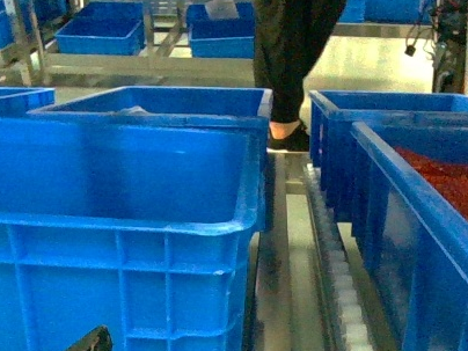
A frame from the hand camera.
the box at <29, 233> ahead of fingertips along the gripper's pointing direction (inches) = 6.1
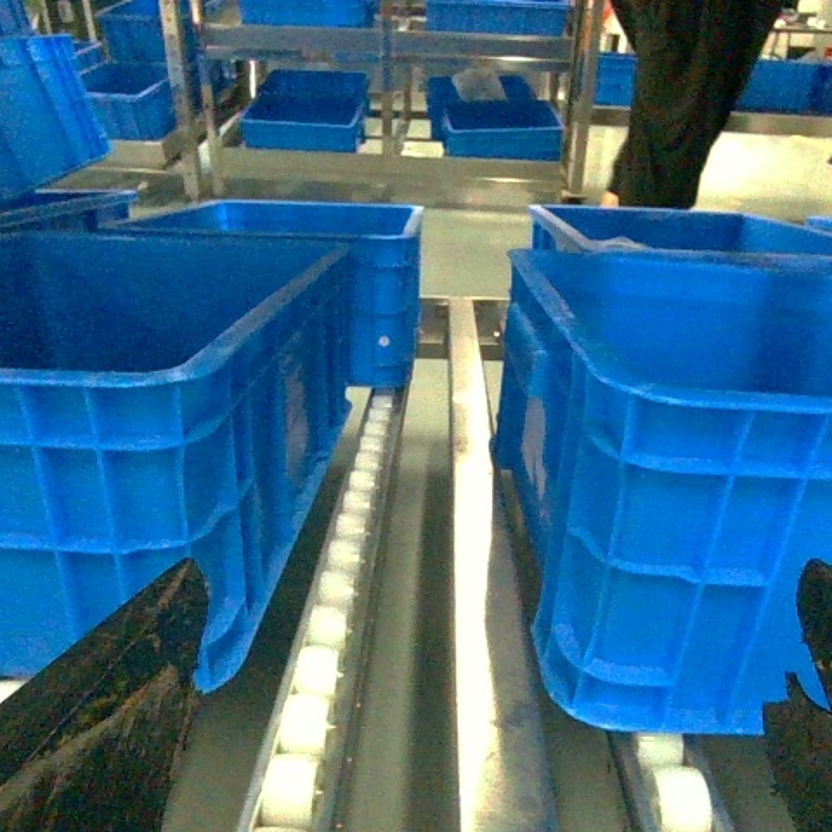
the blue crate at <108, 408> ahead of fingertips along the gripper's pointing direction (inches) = 6.3
